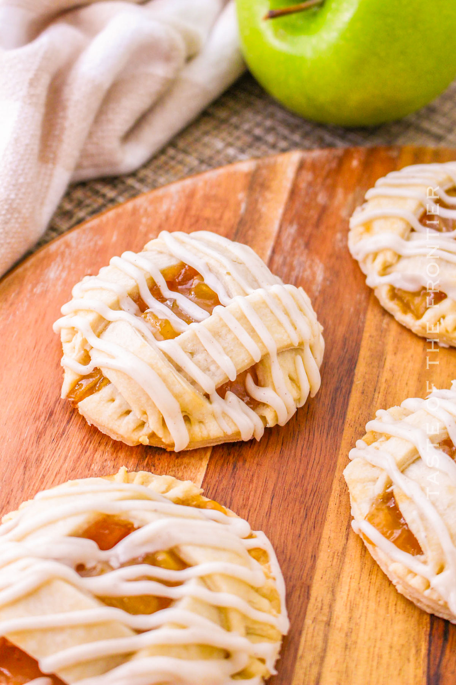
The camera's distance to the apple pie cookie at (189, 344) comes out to 25.8 centimetres.
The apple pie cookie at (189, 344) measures 7.3 centimetres across.
